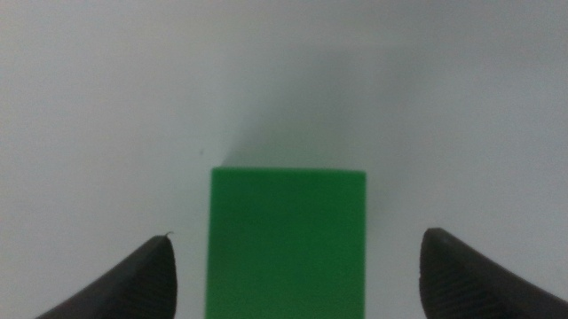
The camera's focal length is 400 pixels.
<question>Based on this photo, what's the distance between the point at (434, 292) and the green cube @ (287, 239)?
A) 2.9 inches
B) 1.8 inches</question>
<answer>B</answer>
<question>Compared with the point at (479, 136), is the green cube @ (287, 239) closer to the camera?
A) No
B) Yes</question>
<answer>B</answer>
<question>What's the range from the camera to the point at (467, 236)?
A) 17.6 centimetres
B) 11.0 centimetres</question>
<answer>A</answer>
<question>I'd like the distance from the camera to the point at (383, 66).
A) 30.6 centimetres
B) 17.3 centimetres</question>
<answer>B</answer>
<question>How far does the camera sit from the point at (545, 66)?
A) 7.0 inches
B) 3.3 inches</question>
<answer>A</answer>
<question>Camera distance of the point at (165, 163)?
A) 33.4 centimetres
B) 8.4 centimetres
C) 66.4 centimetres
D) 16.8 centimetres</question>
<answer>D</answer>
